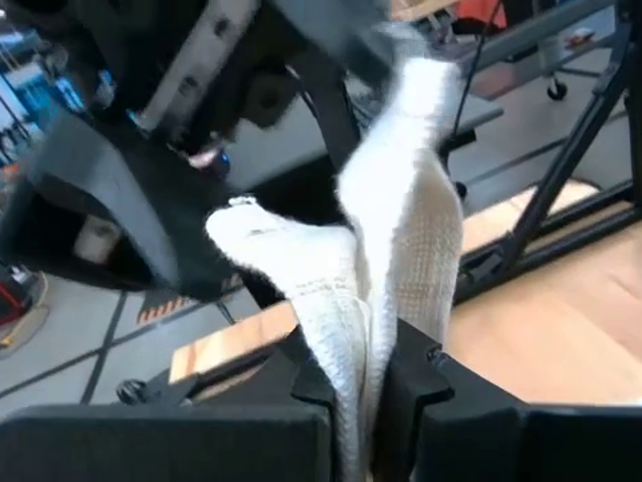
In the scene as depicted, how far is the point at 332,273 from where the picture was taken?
0.276ft

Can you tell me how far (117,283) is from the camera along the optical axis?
0.529 feet

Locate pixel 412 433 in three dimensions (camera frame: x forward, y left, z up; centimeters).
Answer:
(6.3, -1.3, -2.8)

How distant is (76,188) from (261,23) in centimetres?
7.4

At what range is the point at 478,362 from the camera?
0.51 metres

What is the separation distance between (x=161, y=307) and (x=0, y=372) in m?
1.16

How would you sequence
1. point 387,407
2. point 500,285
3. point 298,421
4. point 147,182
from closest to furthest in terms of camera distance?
1. point 298,421
2. point 387,407
3. point 147,182
4. point 500,285

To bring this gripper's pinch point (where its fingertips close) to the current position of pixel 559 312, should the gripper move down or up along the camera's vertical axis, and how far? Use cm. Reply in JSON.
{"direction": "down", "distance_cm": 6.6}

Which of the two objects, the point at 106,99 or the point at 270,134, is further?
the point at 270,134

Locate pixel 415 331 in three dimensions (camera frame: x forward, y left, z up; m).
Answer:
(0.083, -0.018, -0.017)

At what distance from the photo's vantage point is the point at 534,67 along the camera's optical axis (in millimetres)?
2380

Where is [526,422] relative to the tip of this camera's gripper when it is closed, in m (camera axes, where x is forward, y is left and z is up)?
(-0.072, -0.010, 0.004)

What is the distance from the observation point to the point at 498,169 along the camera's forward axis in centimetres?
237.9

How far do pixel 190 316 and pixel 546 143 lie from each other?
7.208ft

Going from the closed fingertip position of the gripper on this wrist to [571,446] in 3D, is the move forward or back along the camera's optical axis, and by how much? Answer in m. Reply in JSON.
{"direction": "back", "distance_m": 0.074}

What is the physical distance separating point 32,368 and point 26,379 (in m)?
0.08

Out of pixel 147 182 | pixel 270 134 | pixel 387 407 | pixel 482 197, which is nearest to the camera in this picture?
pixel 387 407

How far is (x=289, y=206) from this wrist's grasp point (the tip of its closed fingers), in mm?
870

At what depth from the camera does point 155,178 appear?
10.4 centimetres

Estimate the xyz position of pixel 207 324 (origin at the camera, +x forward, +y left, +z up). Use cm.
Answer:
(230.1, 60.6, -44.8)

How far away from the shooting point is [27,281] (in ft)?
11.51

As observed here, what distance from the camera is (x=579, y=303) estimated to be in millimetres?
525

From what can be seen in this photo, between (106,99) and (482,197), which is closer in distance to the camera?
(106,99)

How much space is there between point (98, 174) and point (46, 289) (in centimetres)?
414.9

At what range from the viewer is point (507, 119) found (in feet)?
9.25

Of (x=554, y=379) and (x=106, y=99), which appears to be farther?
(x=554, y=379)
